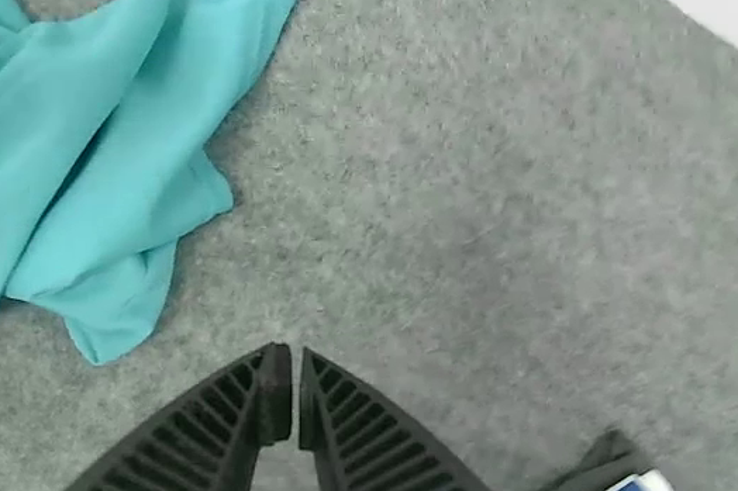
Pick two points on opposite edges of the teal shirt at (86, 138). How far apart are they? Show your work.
Actual size ~ 15.8 cm
Edge pixels: (86, 14), (86, 359)
Size in the image = 359 - 14 = 345 px
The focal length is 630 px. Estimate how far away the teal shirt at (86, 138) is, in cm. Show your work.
Depth = focal length * actual size / size in the image = 630 * 15.8 / 345 = 28.9 cm
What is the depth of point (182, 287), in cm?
30.5
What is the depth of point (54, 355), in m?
0.286
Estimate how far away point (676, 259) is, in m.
0.396
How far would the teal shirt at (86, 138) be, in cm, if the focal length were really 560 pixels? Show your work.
Depth = focal length * actual size / size in the image = 560 * 15.8 / 345 = 25.6 cm
